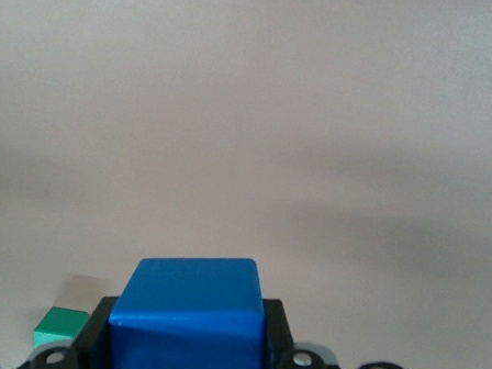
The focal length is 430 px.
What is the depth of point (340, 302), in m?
0.513
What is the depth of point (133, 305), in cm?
13.5
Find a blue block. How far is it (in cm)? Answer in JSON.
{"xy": [188, 324], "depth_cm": 12.9}
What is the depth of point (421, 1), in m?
0.418
